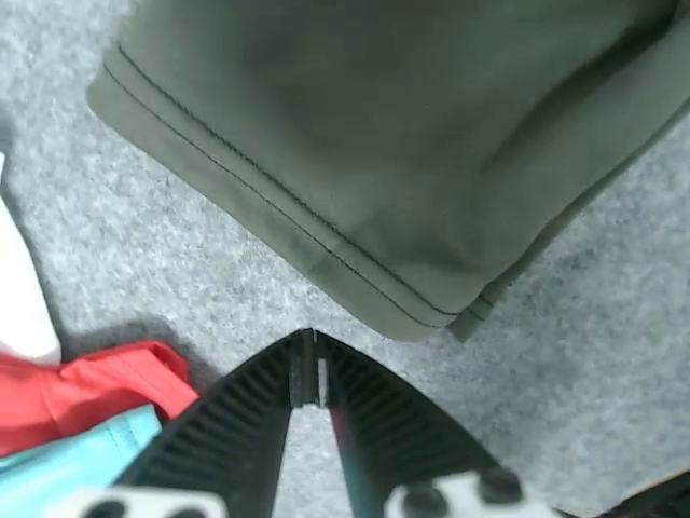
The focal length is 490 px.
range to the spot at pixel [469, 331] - 18.5 centimetres
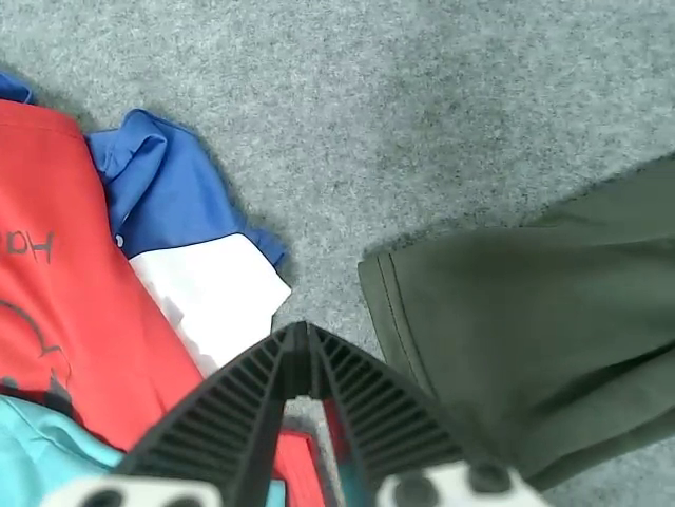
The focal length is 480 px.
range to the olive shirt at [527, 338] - 26.3 centimetres
